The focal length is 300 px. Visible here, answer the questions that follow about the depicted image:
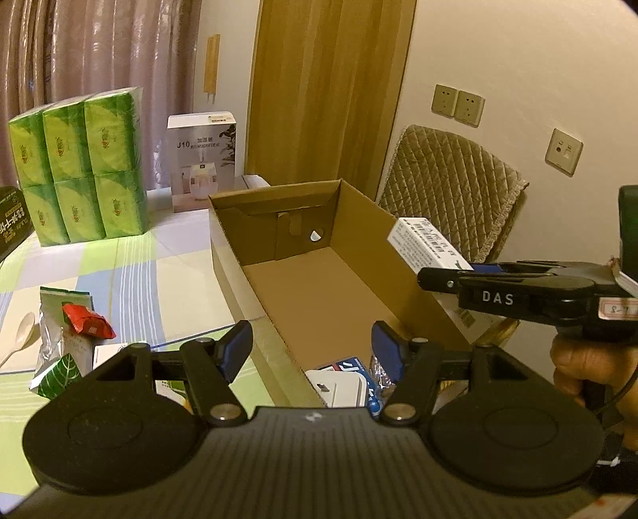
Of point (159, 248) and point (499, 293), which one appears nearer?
point (499, 293)

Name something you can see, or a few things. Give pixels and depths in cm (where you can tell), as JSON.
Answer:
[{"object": "humidifier box", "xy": [203, 160], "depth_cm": 51.5}, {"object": "open cardboard box", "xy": [403, 276], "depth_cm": 37.7}, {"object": "quilted chair", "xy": [451, 188], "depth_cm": 71.1}, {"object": "green leaf-print box", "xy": [56, 377]}, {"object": "silver pouch", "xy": [56, 319]}, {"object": "white spoon", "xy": [20, 335]}]

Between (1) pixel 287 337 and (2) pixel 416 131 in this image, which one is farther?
(2) pixel 416 131

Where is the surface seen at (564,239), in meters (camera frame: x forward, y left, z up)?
(0.519, -0.593, 0.036)

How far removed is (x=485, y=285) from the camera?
0.491ft

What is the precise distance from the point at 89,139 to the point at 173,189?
0.20 m

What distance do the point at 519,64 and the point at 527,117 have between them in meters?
0.14

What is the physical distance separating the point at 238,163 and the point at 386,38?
576 millimetres

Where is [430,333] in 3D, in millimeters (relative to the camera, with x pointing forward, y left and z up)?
(348, -148, -100)

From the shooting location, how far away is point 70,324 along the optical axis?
0.826 feet

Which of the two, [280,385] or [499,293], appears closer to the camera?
[499,293]

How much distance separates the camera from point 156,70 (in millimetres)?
1007

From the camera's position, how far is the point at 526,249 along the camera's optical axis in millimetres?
617

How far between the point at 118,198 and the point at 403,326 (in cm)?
49.7

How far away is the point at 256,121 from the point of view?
0.67m

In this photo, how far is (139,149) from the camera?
0.42m

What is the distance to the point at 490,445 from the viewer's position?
0.04m

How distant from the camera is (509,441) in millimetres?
42
